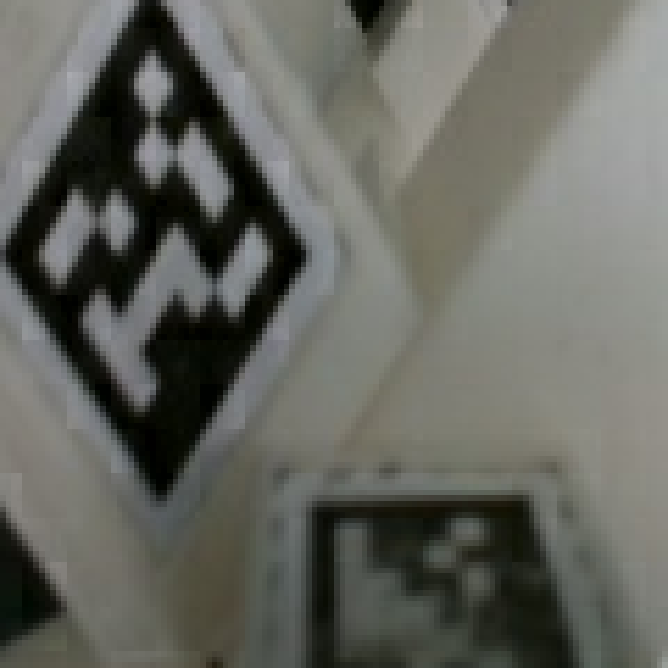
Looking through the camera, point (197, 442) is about 87 mm away.
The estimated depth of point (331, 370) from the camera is 86 mm.
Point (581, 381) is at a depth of 85 mm.
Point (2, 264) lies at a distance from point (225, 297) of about 21 mm.
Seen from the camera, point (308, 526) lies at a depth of 73 mm.
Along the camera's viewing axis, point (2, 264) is 83 mm out.
